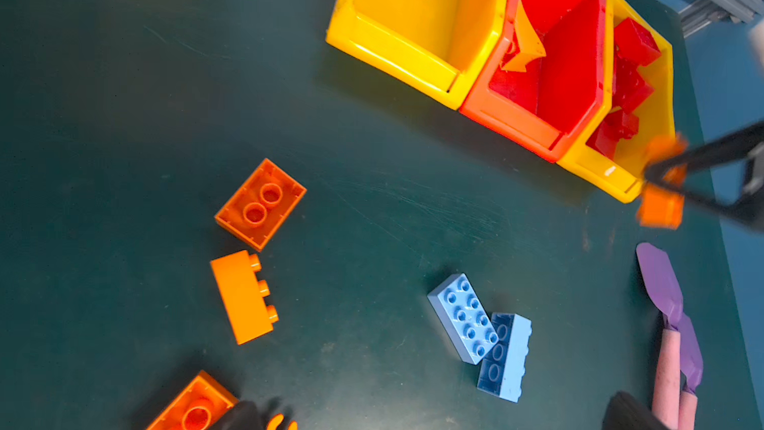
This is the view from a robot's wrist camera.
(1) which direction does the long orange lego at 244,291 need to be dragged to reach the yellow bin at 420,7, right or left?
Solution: right
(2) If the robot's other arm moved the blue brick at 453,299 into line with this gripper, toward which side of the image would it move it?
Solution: left
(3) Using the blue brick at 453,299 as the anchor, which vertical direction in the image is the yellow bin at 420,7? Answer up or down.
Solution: up
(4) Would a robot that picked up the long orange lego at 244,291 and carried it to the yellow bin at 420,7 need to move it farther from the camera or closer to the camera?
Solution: farther
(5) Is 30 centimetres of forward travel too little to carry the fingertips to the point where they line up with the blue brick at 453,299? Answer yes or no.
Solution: no
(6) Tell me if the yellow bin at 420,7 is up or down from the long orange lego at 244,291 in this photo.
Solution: up
